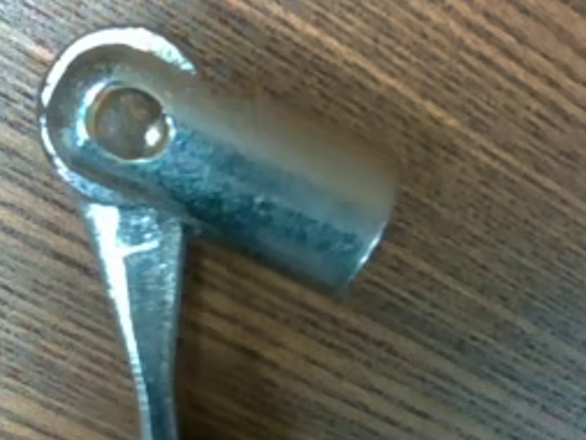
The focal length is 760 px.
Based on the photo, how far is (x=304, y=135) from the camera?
0.079m

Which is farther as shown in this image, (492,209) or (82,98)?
(492,209)

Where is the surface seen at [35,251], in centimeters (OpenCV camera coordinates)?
(-3.0, 0.4, 8.6)

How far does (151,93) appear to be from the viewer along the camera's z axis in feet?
0.240

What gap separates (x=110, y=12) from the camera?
8.3 cm

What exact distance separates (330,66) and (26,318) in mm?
46

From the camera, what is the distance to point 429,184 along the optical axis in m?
0.092

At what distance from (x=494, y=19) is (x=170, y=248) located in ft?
0.150

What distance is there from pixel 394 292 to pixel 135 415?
0.117ft

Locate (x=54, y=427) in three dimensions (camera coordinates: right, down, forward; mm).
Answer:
(-30, 26, 89)

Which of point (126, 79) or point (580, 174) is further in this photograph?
point (580, 174)

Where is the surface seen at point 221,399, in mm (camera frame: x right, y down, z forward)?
(-9, 22, 92)

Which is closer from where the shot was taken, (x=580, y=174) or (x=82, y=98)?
(x=82, y=98)

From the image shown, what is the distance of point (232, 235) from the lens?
7.6 centimetres

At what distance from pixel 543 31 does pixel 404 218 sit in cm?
2.7

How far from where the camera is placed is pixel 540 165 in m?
0.094

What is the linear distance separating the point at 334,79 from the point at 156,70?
0.86 inches

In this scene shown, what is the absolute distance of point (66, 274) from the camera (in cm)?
8.7

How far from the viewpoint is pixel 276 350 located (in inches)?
3.64

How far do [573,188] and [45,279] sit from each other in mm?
65

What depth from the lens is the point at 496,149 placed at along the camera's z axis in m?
0.093
